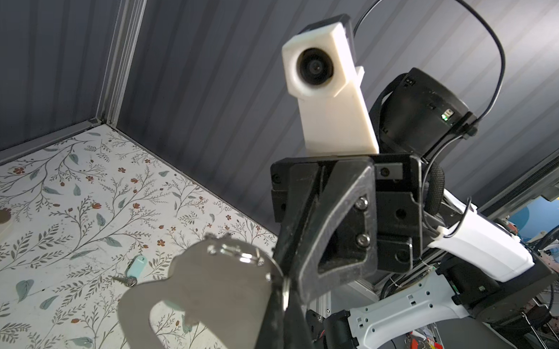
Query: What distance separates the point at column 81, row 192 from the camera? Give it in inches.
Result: Estimated at 20.4 in.
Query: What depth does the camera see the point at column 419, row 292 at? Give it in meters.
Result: The point at column 419, row 292 sits about 0.416 m away.
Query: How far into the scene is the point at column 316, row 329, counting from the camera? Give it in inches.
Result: It's 23.6 in away.
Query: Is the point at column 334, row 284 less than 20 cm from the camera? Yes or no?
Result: yes
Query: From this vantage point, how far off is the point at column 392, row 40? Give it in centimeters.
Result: I'd say 51.0 cm.
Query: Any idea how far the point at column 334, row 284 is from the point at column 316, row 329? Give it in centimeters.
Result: Around 56.7 cm, point to point.
